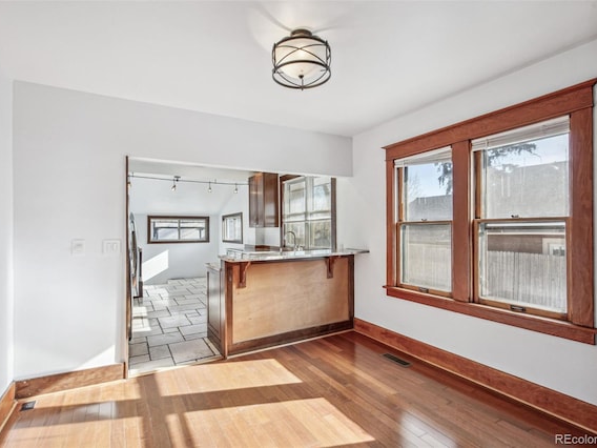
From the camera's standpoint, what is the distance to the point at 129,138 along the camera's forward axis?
2.90 metres

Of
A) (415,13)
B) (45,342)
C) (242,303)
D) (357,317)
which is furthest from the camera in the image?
(357,317)

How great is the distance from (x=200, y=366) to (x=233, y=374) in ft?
1.34

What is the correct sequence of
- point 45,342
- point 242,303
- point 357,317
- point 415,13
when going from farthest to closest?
point 357,317 > point 242,303 > point 45,342 > point 415,13

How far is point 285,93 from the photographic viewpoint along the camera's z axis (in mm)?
2824

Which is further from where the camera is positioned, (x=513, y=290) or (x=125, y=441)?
(x=513, y=290)

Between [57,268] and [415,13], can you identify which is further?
[57,268]

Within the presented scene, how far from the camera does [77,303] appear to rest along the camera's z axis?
8.79ft

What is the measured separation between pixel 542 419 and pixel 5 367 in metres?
3.97

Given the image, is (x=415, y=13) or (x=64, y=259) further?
(x=64, y=259)

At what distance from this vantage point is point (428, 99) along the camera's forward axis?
3107 mm

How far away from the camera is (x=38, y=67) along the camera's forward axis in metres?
2.31

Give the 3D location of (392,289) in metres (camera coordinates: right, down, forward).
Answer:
(1.07, 0.76, 3.69)

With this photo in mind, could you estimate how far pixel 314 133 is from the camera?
401cm

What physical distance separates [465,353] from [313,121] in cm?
280

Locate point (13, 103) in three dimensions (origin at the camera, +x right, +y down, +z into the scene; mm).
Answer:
(-2307, -971, 2470)

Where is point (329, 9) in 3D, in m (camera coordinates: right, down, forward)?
(0.17, -1.17, 1.74)

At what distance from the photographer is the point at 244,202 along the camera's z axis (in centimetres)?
758

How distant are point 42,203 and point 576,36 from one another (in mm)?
4116

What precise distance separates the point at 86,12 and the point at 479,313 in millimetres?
3576

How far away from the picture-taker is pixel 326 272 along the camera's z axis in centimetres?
413

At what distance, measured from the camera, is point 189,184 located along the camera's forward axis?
740 centimetres

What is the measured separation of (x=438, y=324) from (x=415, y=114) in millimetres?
2185
